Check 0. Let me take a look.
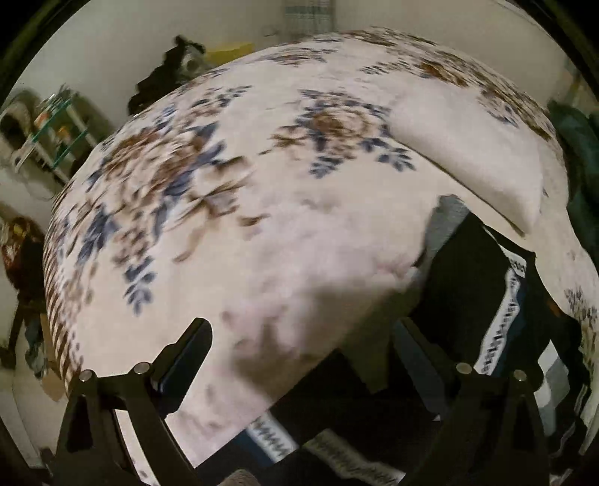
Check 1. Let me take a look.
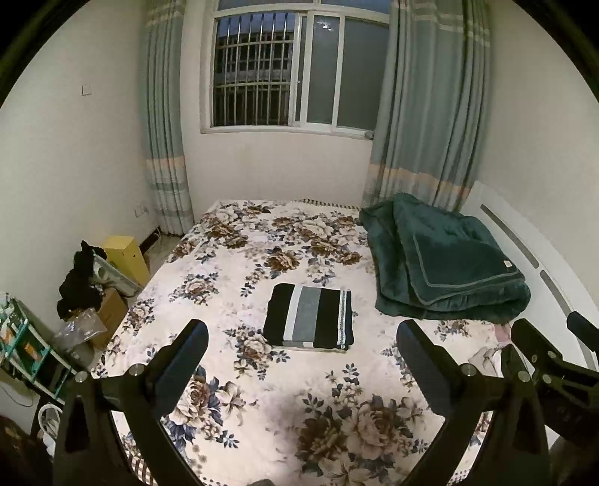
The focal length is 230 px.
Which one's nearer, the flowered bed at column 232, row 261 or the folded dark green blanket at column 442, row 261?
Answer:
folded dark green blanket
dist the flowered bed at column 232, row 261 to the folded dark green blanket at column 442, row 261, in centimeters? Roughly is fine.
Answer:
89
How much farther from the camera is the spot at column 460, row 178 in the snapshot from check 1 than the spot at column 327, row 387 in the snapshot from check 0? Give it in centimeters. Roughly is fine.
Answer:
114
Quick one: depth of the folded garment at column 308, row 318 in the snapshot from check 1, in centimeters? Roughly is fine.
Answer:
73
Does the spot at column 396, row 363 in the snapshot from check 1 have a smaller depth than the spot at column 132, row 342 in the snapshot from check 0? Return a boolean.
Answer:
False
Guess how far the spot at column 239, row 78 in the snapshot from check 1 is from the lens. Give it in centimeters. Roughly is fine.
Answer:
135
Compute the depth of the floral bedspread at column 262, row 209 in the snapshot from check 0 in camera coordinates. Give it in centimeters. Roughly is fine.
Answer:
23
